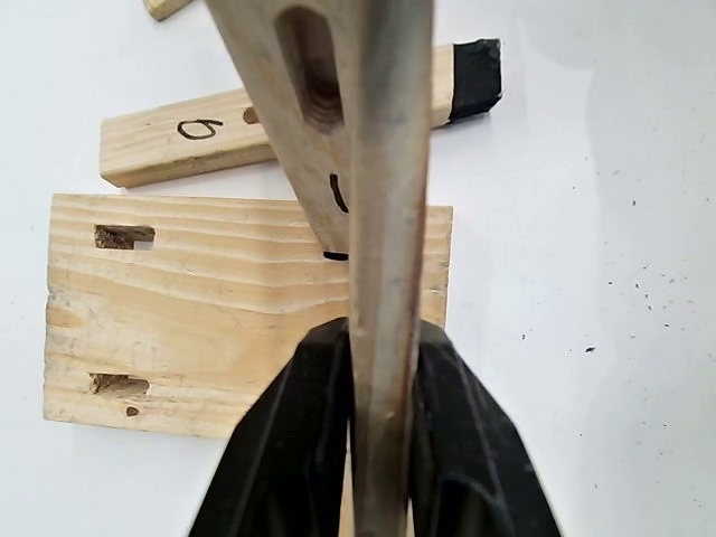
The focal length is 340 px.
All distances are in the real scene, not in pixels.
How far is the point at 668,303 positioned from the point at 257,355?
0.721 feet

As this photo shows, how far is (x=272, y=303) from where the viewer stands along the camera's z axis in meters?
0.158

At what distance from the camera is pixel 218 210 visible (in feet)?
0.530

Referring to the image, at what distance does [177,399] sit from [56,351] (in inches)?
2.58

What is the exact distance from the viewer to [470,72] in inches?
6.91

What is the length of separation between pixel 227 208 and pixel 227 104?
0.058m

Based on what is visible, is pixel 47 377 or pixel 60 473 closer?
pixel 47 377

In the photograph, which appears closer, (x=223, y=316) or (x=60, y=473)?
(x=223, y=316)

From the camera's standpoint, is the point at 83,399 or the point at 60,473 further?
the point at 60,473

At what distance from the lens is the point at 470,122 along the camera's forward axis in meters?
0.192

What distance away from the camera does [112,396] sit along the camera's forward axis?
0.167 meters

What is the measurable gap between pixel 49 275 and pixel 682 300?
1.087 feet

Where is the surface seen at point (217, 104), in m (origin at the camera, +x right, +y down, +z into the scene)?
(-0.078, -0.098, 0.175)

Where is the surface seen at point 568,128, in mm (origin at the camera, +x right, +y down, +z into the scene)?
(113, -93, 190)

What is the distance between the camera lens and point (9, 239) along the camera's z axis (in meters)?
0.215

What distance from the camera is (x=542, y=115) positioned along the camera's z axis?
19.1cm

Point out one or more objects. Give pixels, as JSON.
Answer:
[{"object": "thin crossbar", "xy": [393, 224]}]

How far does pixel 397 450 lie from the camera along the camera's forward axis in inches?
2.63
